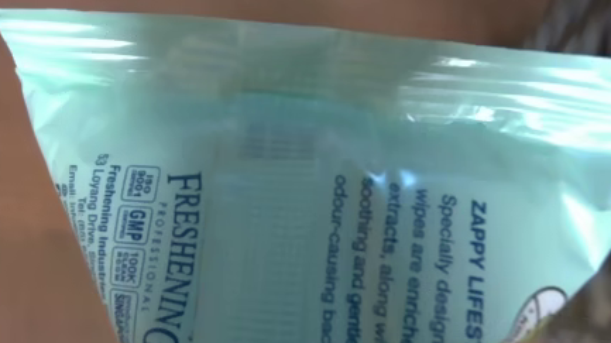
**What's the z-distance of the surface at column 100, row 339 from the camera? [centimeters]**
Approximately 28.7cm.

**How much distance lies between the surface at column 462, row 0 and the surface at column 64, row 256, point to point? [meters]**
Approximately 0.359m.

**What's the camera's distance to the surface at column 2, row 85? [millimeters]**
Approximately 334mm.

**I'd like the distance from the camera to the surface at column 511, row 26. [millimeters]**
Approximately 376mm.

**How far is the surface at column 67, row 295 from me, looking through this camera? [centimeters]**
Approximately 29.4cm.

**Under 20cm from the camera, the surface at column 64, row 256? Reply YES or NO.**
NO.

